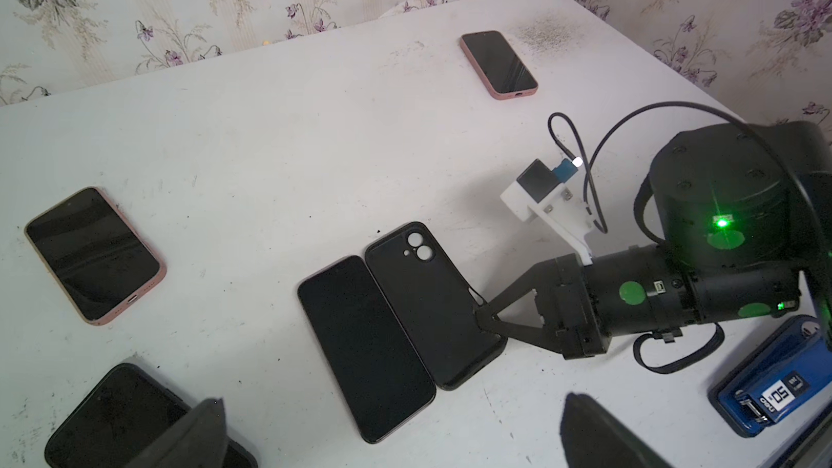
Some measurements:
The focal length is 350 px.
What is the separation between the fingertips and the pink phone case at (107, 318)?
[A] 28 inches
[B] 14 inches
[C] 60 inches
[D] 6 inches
B

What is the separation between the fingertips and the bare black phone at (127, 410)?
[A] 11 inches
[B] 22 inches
A

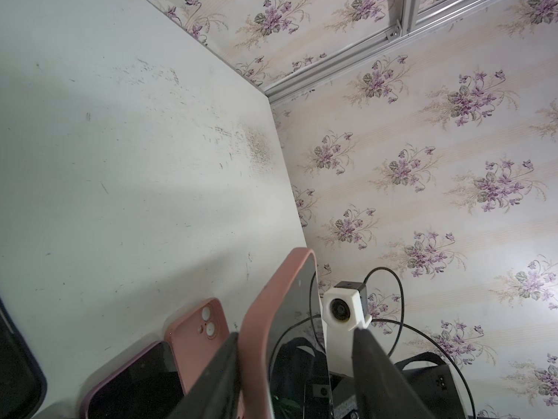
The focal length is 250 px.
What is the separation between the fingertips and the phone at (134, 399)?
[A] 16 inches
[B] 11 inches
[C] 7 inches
C

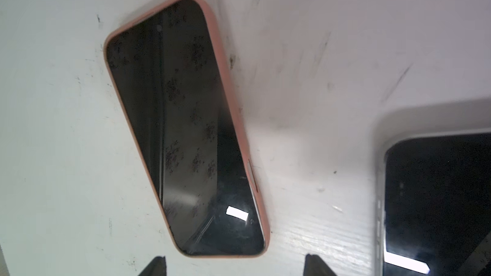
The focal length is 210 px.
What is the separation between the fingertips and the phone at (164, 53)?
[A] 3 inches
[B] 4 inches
B

